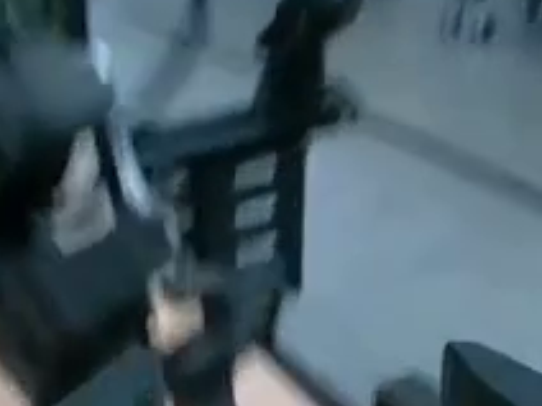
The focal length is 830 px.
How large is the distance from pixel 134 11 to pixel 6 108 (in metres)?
4.338

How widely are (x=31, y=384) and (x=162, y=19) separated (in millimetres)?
4150

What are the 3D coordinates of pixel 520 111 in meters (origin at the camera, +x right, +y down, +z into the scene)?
(0.953, -0.352, 3.260)

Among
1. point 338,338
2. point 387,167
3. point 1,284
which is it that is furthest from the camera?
point 387,167

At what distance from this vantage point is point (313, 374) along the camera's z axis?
49.5cm

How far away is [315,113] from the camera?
84.2 cm

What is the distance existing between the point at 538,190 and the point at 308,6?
2015mm

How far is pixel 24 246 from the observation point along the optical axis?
1.120 feet

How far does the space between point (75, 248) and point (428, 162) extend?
8.593ft

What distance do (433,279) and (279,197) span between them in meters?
1.400

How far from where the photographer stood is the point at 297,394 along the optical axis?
0.481 meters

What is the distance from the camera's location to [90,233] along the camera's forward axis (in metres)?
0.308

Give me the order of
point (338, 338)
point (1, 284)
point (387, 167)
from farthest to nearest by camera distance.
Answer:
point (387, 167) → point (338, 338) → point (1, 284)

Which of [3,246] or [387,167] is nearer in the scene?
[3,246]

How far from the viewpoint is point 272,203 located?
2.742 ft

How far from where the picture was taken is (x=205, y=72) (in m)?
3.574

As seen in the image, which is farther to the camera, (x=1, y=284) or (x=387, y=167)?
(x=387, y=167)

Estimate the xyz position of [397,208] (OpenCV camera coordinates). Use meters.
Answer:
(0.377, 0.017, 2.537)

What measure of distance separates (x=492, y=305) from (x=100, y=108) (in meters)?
1.861

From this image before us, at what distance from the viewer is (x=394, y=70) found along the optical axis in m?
3.757

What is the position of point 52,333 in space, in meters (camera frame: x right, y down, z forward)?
(-0.083, 0.049, 0.308)

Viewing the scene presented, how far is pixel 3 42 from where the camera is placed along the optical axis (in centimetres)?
33.3
